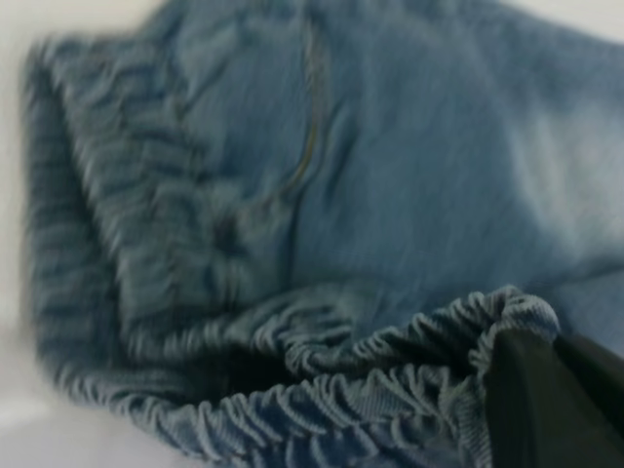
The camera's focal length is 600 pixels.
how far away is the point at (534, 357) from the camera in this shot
11 centimeters
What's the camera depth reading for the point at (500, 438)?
12 centimeters
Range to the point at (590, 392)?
10 centimeters
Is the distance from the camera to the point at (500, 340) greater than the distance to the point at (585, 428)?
yes
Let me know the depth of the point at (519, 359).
11 centimeters
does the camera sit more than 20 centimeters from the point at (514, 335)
no
